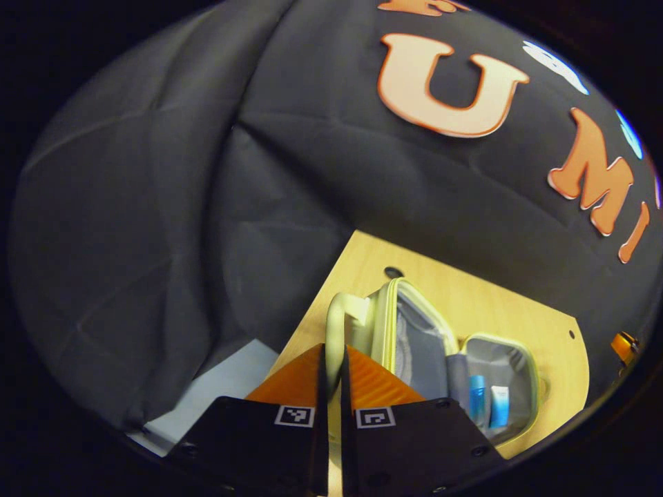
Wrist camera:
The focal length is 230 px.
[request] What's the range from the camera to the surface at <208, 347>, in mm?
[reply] 733
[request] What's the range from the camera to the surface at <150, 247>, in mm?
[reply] 407
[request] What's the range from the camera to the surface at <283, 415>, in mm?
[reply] 59
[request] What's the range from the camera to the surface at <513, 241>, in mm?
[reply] 495
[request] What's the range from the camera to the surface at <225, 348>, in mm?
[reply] 819
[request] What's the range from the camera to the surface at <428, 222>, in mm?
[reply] 590
